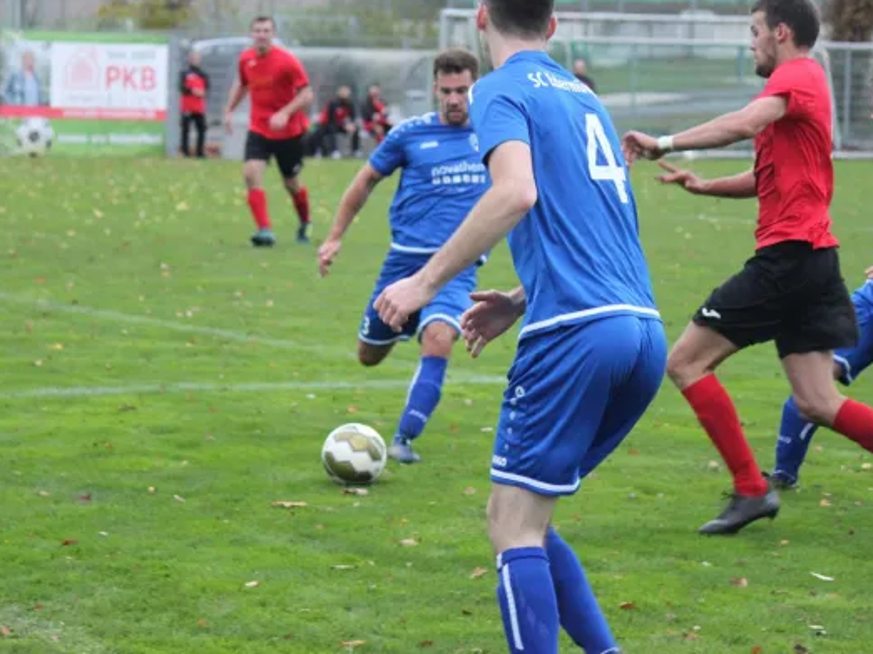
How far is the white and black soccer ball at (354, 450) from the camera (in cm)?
1438.0
